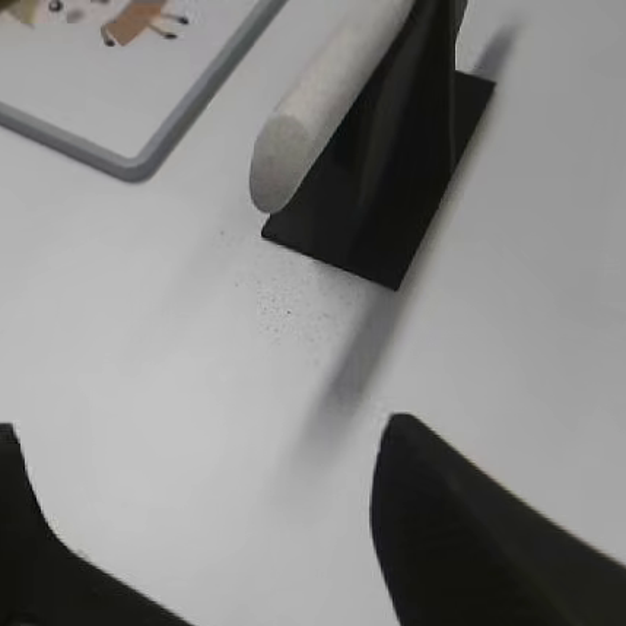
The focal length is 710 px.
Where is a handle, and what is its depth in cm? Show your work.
Position in the image: (333, 98)
Edges: (296, 79), (346, 112)
Apparent size = sqrt((346 - 296)**2 + (112 - 79)**2) = 60 px
Real size ~ 2.1 cm
Distance = focal length * real size / apparent size = 710 * 2.1 / 60 = 24.9 cm
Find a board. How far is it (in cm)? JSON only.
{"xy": [123, 149], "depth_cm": 41.8}
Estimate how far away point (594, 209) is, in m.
0.386
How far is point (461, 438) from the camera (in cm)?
33.0
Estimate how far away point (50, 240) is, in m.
0.397
